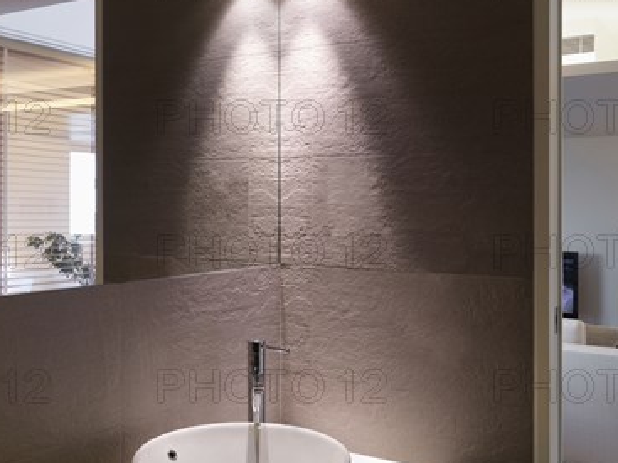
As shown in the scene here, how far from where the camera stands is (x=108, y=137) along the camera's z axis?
165 centimetres

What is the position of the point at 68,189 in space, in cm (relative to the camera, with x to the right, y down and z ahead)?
(-51, -9, 153)

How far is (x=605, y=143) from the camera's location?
7.00 metres

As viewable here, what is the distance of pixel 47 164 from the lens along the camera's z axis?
57.4 inches

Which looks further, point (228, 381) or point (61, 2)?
point (228, 381)

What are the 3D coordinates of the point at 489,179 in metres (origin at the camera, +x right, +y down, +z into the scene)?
(0.43, -0.13, 1.72)

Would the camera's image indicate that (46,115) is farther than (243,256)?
No

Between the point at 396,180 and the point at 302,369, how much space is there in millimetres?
602

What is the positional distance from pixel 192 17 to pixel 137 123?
1.19ft

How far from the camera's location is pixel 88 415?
5.06ft

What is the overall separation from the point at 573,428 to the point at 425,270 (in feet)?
8.56

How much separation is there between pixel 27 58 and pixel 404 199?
94 cm

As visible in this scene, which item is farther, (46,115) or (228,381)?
(228,381)

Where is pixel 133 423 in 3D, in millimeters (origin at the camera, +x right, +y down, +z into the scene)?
(-397, 435, 1657)

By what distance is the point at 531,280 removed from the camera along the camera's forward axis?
1.68m

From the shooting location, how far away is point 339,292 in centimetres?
195

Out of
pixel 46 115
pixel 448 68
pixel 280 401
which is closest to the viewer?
pixel 46 115

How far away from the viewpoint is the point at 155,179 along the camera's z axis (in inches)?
70.9

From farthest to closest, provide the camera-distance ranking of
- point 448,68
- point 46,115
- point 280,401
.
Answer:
1. point 280,401
2. point 448,68
3. point 46,115

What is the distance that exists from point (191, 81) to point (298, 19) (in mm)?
357

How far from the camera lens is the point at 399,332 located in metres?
1.86

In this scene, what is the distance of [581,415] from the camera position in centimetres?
390

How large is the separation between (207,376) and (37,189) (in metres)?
0.68
